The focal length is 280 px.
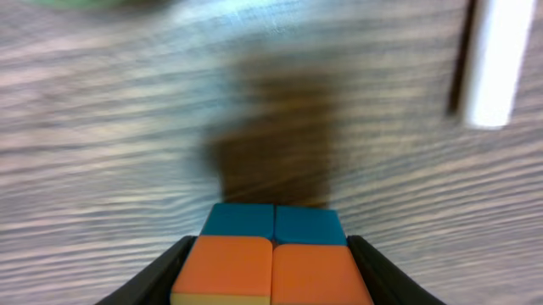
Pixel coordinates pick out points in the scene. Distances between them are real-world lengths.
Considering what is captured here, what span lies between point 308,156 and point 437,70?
6.0 cm

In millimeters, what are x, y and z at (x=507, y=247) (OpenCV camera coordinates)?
(115, 47, 132)

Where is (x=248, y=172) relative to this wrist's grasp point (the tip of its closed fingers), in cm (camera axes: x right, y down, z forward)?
(-0.9, -2.6, 2.5)

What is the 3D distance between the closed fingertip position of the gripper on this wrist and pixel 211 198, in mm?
41

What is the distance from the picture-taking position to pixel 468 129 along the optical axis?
0.371ft

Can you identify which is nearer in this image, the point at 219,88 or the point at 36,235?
the point at 219,88

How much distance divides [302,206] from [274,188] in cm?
1.6

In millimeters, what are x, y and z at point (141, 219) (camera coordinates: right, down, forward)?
(-60, 32, 128)

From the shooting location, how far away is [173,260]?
74mm

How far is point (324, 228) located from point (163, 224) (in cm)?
7.9

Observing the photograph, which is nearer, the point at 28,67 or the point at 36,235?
the point at 28,67

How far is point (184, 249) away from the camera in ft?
0.267

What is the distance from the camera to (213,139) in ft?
0.378

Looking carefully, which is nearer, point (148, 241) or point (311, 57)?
point (311, 57)

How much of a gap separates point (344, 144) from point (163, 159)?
7.7 centimetres

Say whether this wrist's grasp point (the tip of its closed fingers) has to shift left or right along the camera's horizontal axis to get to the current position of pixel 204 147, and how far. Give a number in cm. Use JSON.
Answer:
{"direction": "left", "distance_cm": 2.7}

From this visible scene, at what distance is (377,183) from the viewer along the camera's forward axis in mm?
121

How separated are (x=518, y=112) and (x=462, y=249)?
0.067 m

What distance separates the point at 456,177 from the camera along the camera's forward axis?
0.120m

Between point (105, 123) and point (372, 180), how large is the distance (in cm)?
11.6

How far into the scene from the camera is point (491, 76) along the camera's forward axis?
0.091m

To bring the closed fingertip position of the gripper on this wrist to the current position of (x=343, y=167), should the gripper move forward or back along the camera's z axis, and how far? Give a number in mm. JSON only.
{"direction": "forward", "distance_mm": 24}

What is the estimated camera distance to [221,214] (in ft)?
0.308

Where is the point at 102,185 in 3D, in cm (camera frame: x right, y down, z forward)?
(-7.5, 1.5, 12.2)

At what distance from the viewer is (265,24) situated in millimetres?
101
